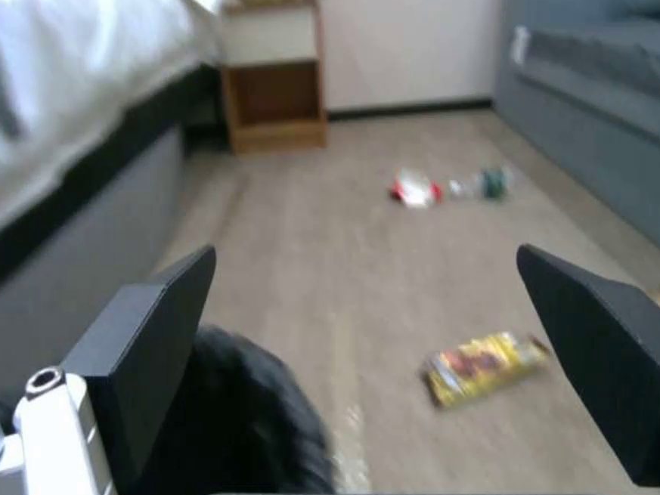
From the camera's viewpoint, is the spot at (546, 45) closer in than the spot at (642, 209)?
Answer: no
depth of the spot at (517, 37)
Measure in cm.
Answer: 140.0
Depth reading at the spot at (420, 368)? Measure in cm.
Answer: 63.6
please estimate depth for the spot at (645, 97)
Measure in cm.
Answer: 82.3
